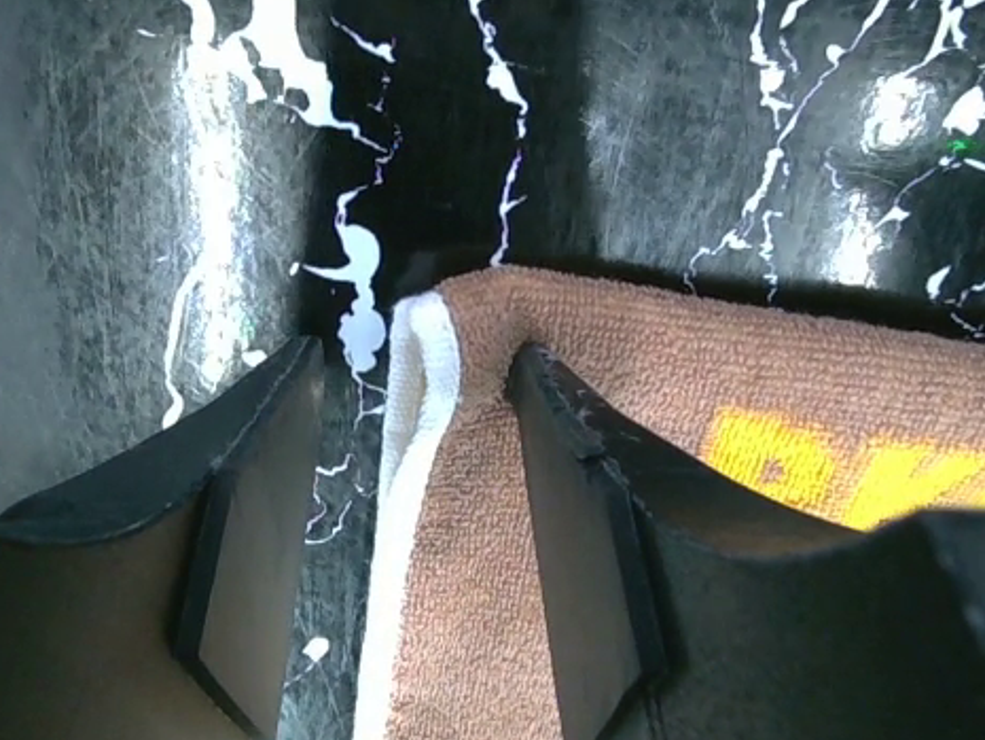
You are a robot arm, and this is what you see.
Judging by eye, the towel at (852, 423) is 14.3 cm from the camera.
Aligning the TCP with the towel at (852, 423) requires a shift to the right.
